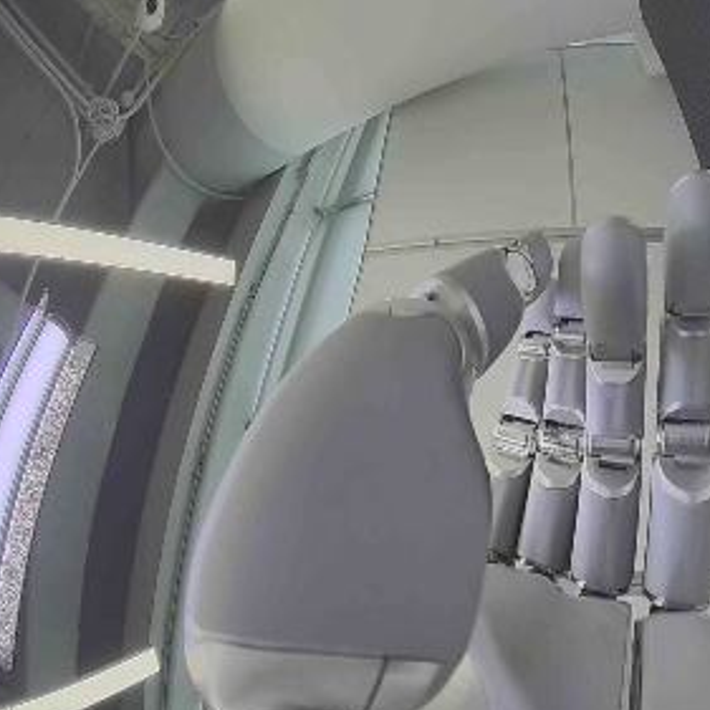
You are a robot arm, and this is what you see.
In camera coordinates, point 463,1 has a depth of 0.852 m.
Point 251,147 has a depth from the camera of 1.570 m.
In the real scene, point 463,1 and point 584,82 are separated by 0.698 m, point to point.
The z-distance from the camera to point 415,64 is 1.081 m.
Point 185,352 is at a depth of 1.817 m.
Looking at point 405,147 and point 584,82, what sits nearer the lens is point 584,82.
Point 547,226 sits 1.015 m from the camera.
